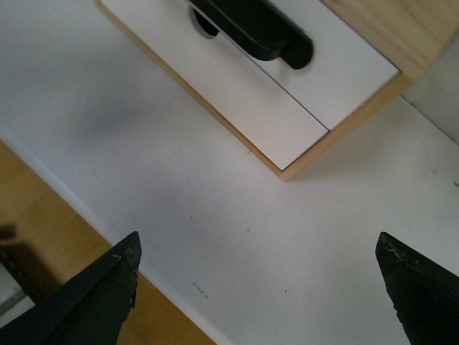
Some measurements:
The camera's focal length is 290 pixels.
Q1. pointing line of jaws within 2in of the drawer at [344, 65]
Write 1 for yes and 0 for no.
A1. 0

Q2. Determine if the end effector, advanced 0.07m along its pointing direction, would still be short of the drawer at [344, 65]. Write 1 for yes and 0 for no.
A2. 1

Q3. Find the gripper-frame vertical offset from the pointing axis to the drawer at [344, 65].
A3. up: 1.4in

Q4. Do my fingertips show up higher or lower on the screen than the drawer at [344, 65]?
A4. lower

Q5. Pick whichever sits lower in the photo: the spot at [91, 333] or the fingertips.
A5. the spot at [91, 333]

